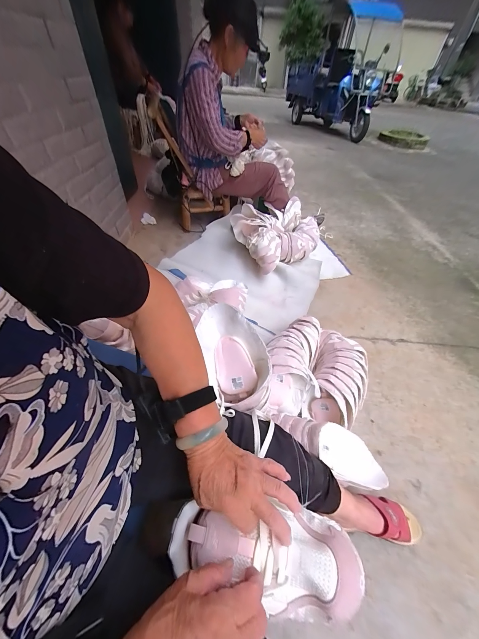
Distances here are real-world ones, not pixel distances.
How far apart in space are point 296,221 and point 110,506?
1.409 metres

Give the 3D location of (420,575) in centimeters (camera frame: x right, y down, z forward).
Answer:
(42.1, 59.5, 55.5)

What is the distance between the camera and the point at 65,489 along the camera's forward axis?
0.210 m

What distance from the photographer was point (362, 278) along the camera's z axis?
1.331 m

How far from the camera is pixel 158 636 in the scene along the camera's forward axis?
193 mm

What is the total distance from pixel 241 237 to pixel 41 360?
3.954 ft

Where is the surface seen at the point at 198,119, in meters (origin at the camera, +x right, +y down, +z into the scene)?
(-0.181, -0.897, 1.070)

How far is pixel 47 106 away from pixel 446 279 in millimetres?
1923

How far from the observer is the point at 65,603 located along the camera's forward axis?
214 millimetres

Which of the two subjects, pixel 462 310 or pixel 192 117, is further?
pixel 462 310

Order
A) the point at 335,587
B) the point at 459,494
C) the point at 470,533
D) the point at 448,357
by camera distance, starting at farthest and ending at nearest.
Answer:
1. the point at 448,357
2. the point at 459,494
3. the point at 470,533
4. the point at 335,587

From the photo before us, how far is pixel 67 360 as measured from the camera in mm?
206

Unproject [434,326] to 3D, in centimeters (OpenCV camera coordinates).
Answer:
(90.2, 3.1, 110.8)

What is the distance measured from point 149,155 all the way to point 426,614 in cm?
310.5

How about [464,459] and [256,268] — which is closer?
[464,459]

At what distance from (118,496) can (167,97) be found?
111.76 inches

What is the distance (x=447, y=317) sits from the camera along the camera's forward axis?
3.782 feet

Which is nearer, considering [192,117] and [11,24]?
[11,24]

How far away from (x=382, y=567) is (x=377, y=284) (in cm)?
113.3

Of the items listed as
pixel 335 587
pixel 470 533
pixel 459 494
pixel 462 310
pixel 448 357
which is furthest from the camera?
pixel 462 310

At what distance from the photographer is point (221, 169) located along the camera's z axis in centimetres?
123.9

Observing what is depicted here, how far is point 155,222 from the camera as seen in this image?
1495mm

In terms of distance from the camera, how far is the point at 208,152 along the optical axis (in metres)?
1.176
